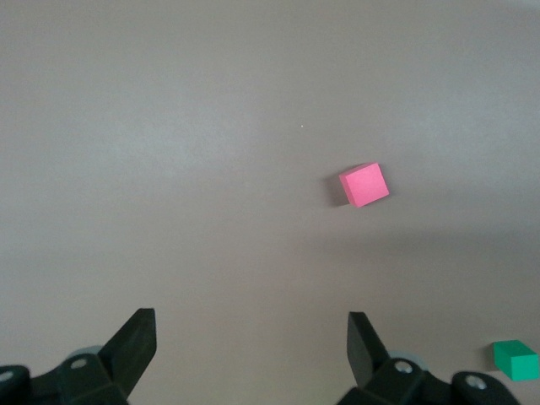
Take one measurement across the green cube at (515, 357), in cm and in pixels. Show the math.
Real size: about 7.3 cm
Edge pixels: (514, 340), (517, 379)
Apparent size = sqrt((517 - 514)^2 + (379 - 340)^2) = 39 px
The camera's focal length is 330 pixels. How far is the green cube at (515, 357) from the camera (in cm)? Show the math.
Depth = focal length * real size / apparent size = 330 * 7.3 / 39 = 61.8 cm
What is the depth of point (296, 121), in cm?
60.3
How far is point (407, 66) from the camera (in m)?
0.586
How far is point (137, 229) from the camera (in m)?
0.636
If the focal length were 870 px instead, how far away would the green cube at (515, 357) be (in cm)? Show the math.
Depth = focal length * real size / apparent size = 870 * 7.3 / 39 = 162.8 cm
